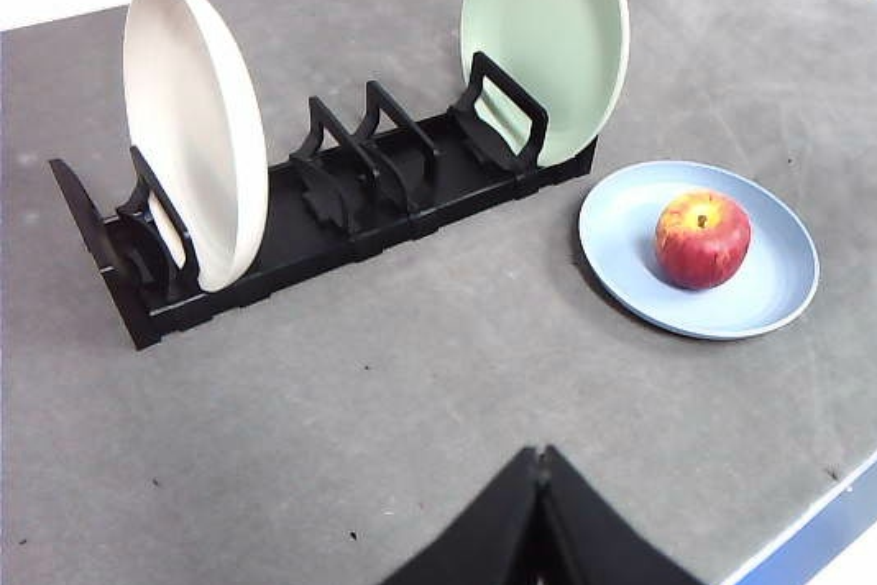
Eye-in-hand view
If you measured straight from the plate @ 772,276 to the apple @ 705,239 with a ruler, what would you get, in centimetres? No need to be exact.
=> About 9 cm.
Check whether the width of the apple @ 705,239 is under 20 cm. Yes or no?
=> Yes.
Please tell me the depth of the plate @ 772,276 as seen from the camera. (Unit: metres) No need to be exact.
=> About 0.62 m.
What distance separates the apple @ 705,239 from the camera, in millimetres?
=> About 570 mm.
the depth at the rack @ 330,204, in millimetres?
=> About 591 mm.
